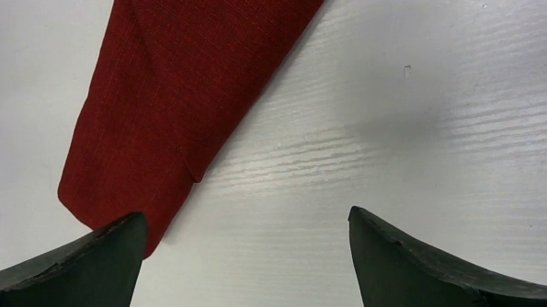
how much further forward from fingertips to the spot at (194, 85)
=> 6.9 cm
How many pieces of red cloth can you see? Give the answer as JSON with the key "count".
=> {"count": 1}
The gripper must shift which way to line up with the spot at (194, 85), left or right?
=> Left
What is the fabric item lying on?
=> The dark red fabric is lying on a pale, whitish surface with a faint grain.
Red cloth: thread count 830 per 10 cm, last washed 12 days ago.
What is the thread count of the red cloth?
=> 830 per 10 cm
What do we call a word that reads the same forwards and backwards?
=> A word that reads the same in both directions is called a palindrome.
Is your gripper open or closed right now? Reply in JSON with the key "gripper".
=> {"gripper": "open"}
